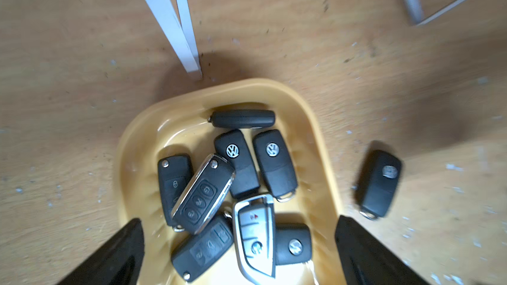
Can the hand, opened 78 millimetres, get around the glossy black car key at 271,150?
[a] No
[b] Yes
b
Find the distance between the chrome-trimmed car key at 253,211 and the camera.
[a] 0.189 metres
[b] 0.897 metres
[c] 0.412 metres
a
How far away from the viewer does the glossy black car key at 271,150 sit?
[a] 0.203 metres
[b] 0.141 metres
a
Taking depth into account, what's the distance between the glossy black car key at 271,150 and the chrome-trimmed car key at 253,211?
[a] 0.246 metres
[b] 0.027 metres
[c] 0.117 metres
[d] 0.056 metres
d
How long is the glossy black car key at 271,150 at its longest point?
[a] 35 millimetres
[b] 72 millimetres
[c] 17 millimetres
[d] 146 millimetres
b
